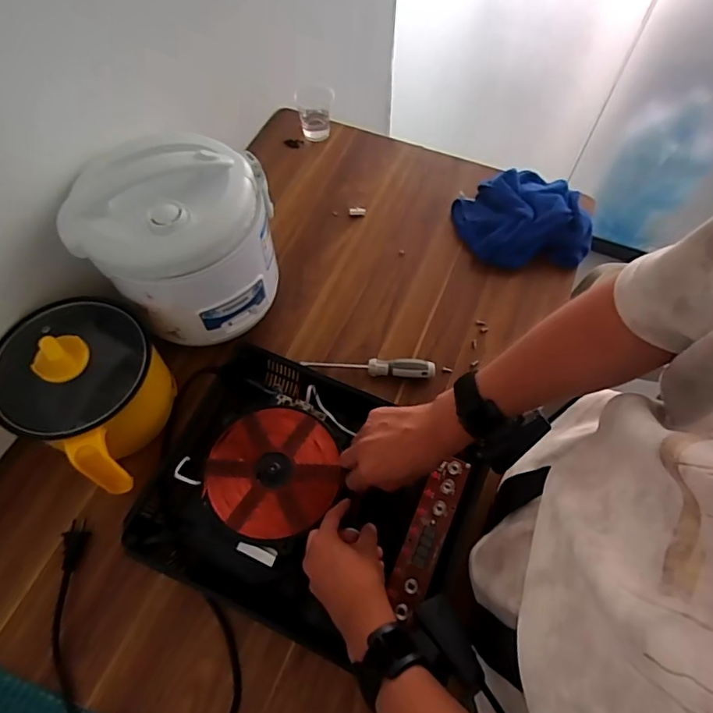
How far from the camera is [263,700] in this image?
0.512 m

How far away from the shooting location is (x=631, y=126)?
1.407m

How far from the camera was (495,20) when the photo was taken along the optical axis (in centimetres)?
128.4

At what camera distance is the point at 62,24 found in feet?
4.556

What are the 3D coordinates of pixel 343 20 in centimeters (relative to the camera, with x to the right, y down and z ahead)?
(-3.7, -96.6, 140.7)

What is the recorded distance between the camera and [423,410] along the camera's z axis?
48.3cm

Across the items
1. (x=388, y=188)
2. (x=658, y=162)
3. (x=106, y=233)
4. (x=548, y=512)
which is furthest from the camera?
(x=658, y=162)

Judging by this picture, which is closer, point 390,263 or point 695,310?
point 695,310

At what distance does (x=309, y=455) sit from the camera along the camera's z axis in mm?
576

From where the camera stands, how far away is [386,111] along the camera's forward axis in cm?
167.2

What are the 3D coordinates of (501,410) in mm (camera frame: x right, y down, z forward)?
(128, 48, 431)

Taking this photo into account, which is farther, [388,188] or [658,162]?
[658,162]

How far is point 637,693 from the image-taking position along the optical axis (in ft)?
0.780

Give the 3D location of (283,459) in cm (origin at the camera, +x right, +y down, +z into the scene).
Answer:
(-8.5, 12.0, 57.3)

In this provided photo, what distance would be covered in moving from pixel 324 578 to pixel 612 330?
324 millimetres

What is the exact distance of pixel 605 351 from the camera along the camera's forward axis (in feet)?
1.269

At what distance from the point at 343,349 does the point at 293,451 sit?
0.180 meters

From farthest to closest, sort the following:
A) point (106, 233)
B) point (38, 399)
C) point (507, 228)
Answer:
point (507, 228), point (38, 399), point (106, 233)

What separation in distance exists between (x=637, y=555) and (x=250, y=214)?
49.2cm

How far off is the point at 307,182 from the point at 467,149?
108.1cm

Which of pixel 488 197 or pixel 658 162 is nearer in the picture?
pixel 488 197

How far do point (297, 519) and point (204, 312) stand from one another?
0.270 meters

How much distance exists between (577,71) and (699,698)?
1664mm
